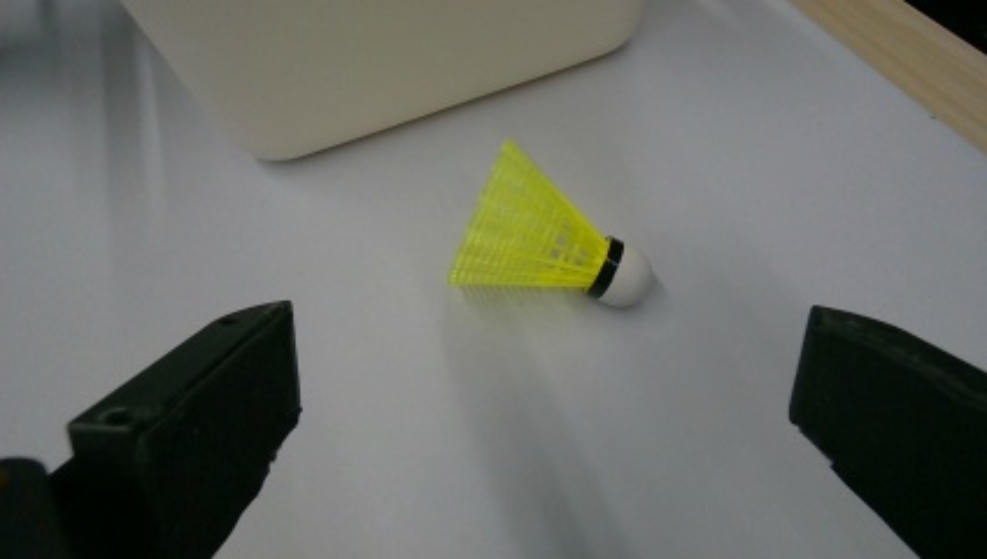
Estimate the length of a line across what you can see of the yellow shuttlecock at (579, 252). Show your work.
Physical size: about 7.9 cm
Opposite edges: (476, 210), (653, 282)
Size in the image = sqrt((653 - 476)^2 + (282 - 210)^2) = 191 px
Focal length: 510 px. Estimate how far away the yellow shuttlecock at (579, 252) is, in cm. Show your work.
Distance from the camera = focal length * physical size / size in the image = 510 * 7.9 / 191 = 21.1 cm
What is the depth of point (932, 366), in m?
0.061
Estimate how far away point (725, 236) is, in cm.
23.7
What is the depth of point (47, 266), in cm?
25.0
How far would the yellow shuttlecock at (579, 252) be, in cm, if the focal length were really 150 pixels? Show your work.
Distance from the camera = focal length * physical size / size in the image = 150 * 7.9 / 191 = 6.2 cm
